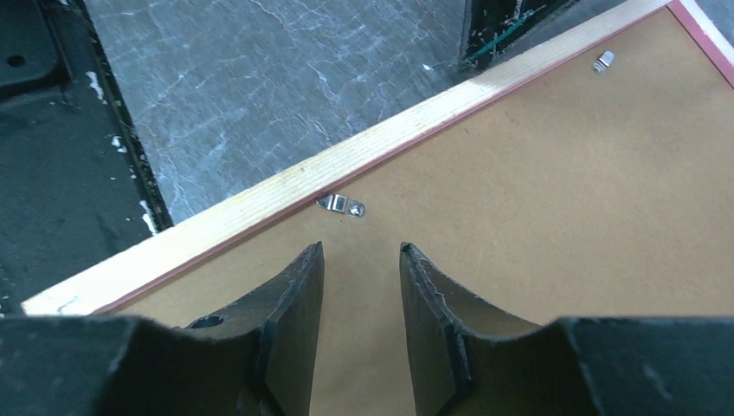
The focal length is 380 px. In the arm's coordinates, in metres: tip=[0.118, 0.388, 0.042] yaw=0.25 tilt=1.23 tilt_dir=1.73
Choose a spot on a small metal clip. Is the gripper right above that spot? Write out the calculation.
Small metal clip: at (335, 203)
Going straight down, the gripper lands at: (350, 261)
Gap right in the picture ≈ -0.008 m
Gap up in the picture ≈ 0.027 m
Picture right, in the arm's axes = (cos(yaw), sin(yaw)) = (cos(0.25), sin(0.25)) = (0.969, 0.247)
Picture up, in the arm's axes = (-sin(yaw), cos(yaw)) = (-0.247, 0.969)
Move = gap right × picture right + gap up × picture up = -0.008 × (0.969, 0.247) + 0.027 × (-0.247, 0.969) = (-0.014, 0.024) m
Goal = tip + move = (0.118, 0.388) + (-0.014, 0.024) = (0.104, 0.412) m
Distance to move = √((-0.014)² + 0.024²) = 0.028 m
Lined up (within 0.02 m)? 0.028 ≥ 0.02, so no
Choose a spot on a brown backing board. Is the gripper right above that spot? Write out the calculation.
Brown backing board: at (562, 199)
Going straight down, the gripper lands at: (350, 261)
Gap right in the picture ≈ 0.120 m
Gap up in the picture ≈ 0.039 m
Picture right, in the arm's axes = (cos(yaw), sin(yaw)) = (cos(0.25), sin(0.25)) = (0.969, 0.247)
Picture up, in the arm's axes = (-sin(yaw), cos(yaw)) = (-0.247, 0.969)
Move = gap right × picture right + gap up × picture up = 0.120 × (0.969, 0.247) + 0.039 × (-0.247, 0.969) = (0.107, 0.067) m
Goal = tip + move = (0.118, 0.388) + (0.107, 0.067) = (0.225, 0.455) m
Distance to move = √(0.107² + 0.067²) = 0.126 m
Lined up (within 0.02 m)? 0.126 ≥ 0.02, so no
